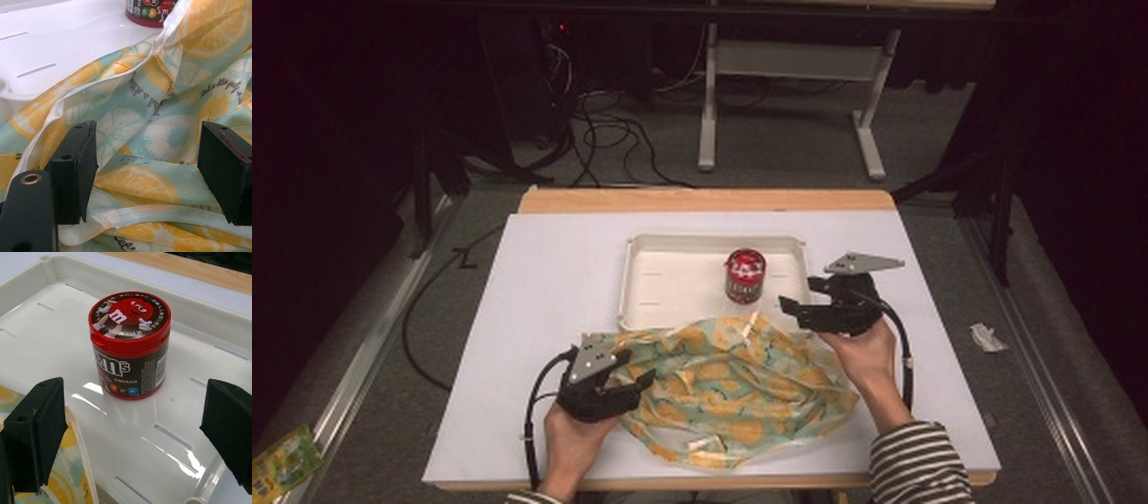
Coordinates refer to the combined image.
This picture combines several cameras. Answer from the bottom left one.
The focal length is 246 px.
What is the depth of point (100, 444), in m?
0.208
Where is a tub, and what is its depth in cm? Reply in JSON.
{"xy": [130, 343], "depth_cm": 17.3}
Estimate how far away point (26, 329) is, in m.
0.307
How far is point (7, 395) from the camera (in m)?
0.153
